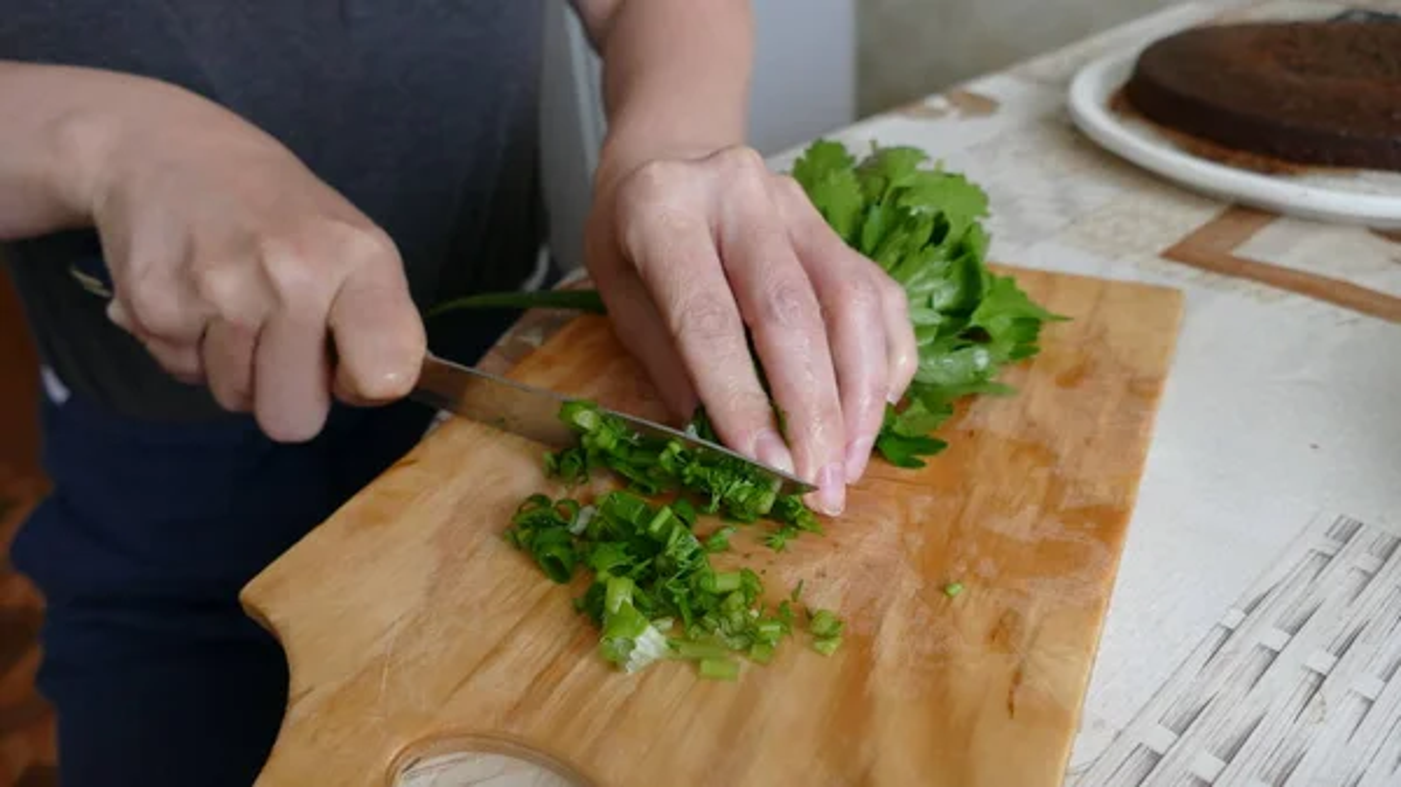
Query: How far back from the lens is the chopping knife located at (547, 414)? Don't use digits.
Result: sixty-four centimetres
